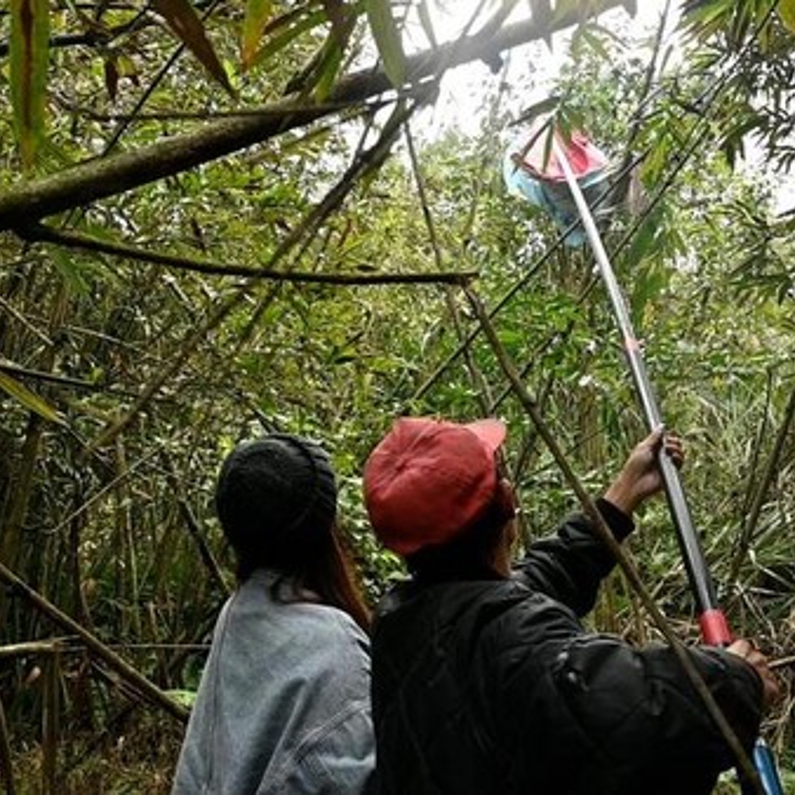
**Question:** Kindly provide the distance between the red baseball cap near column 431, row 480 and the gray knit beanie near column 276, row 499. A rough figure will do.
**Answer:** around 0.5m

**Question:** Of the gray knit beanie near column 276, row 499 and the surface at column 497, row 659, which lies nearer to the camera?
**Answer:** the surface at column 497, row 659

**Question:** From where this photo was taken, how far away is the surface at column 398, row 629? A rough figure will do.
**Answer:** around 2.9m

